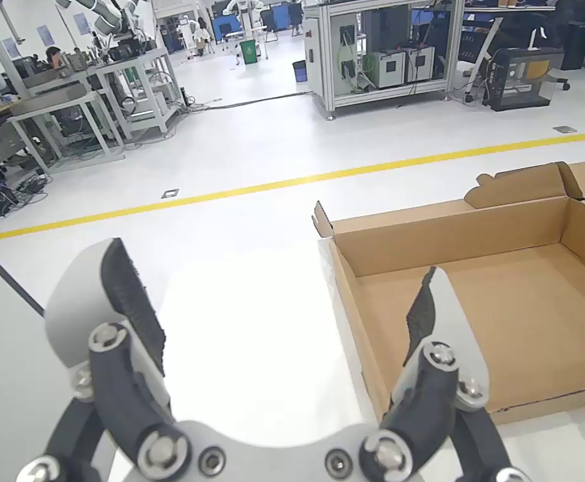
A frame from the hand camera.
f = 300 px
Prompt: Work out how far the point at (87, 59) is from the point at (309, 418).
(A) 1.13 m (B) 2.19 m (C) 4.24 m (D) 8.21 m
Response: C

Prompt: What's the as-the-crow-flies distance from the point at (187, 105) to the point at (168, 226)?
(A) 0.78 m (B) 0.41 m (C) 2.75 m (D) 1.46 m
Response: C

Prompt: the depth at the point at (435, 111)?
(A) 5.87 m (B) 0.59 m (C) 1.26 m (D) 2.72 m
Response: D

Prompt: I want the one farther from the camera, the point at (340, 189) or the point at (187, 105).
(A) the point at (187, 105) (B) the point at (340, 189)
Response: A

